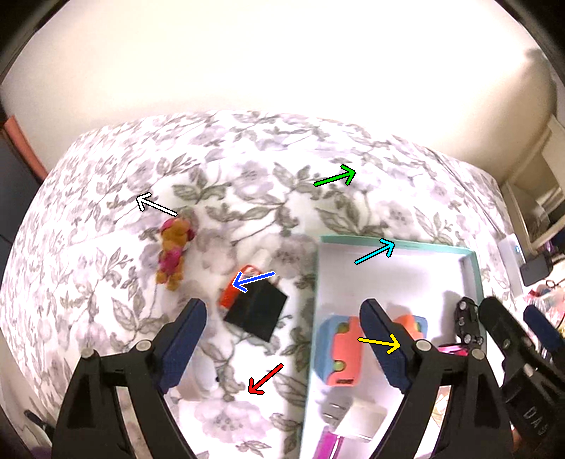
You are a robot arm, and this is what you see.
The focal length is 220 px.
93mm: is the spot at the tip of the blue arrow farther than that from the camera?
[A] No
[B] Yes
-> B
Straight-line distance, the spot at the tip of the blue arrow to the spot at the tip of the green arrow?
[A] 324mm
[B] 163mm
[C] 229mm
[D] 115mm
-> C
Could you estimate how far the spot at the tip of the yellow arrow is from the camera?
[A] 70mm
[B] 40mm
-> A
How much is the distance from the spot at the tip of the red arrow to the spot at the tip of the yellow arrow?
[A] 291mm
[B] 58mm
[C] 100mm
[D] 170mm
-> D
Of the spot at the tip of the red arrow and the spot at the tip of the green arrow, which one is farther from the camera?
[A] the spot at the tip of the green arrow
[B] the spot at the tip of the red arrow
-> A
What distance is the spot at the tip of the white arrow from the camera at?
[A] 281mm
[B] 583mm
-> A
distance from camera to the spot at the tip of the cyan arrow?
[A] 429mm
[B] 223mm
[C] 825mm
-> B
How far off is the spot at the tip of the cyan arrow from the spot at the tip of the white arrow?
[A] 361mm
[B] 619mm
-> A
